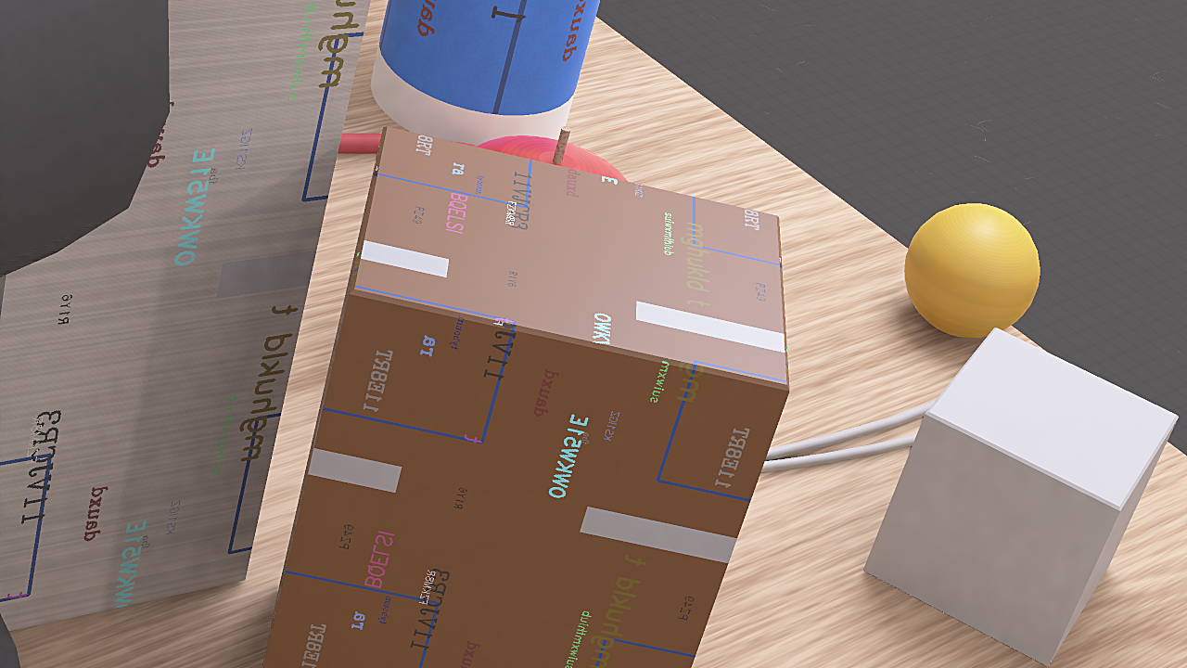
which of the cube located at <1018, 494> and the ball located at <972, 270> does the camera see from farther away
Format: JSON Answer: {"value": "ball"}
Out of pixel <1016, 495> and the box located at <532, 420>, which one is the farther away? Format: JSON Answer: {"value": "pixel <1016, 495>"}
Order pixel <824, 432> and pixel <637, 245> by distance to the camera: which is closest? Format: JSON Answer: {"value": "pixel <637, 245>"}
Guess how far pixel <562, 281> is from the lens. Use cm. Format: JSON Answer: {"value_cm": 49.3}
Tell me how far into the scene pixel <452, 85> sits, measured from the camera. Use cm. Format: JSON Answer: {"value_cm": 77.3}
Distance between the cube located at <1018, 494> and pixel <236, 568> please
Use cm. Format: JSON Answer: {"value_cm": 19.5}
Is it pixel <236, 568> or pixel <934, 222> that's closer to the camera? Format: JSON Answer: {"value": "pixel <236, 568>"}
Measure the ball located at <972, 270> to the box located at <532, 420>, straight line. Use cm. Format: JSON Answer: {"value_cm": 28.3}
